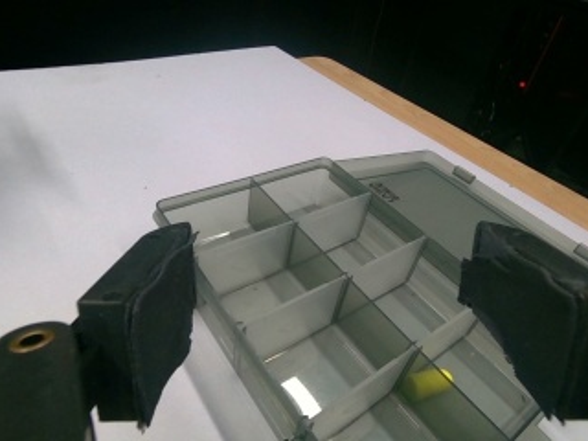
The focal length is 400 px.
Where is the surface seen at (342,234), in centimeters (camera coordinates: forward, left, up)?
(27.4, -3.3, -0.9)

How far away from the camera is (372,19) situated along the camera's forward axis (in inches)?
54.56

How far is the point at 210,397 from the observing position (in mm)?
191

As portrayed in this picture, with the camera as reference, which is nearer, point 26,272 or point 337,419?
point 337,419

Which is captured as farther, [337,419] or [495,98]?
[495,98]

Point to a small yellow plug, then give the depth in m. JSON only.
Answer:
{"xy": [427, 386], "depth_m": 0.178}

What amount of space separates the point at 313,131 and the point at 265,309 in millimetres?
232

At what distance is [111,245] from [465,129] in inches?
61.08

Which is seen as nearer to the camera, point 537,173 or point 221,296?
point 221,296

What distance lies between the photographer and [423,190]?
1.112 ft

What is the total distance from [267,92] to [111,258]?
0.967 feet

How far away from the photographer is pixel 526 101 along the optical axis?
5.883 feet

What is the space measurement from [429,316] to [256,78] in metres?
0.372

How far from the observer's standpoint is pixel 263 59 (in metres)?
0.556

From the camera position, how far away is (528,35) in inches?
63.86

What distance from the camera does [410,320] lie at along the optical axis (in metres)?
0.241

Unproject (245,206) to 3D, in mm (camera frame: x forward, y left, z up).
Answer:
(272, 33, 9)

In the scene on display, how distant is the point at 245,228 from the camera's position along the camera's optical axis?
0.281 metres
